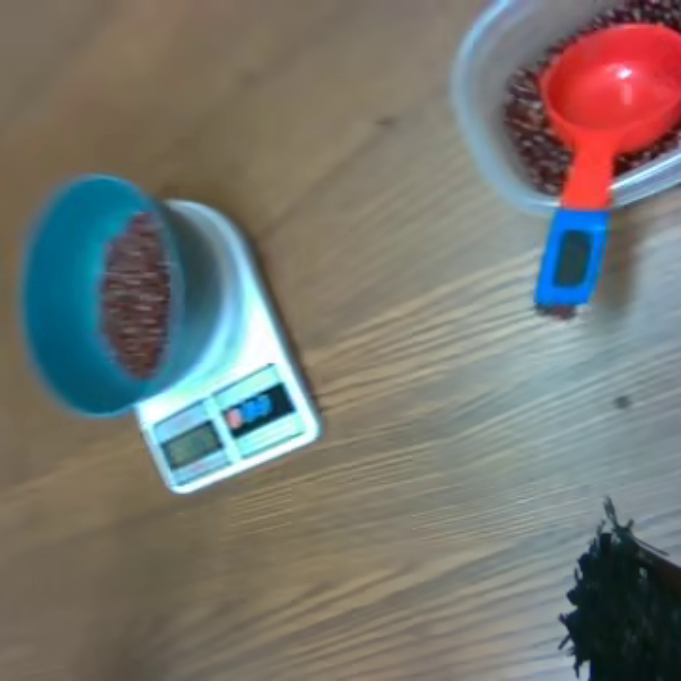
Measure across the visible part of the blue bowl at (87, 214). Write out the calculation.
Real size ≈ 16.9 cm
Edges: (99, 176), (116, 413)
Size in pixels = √((116 - 99)² + (413 - 176)²) = 238 px
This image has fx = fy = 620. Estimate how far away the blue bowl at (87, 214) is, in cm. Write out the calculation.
Depth = focal length × real size / size in pixels = 620 × 16.9 / 238 = 44.0 cm
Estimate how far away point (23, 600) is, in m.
0.655
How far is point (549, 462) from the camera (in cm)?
36.4
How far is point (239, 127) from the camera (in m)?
0.484
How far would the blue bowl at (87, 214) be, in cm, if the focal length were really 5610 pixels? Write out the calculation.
Depth = focal length × real size / size in pixels = 5610 × 16.9 / 238 = 398.4 cm
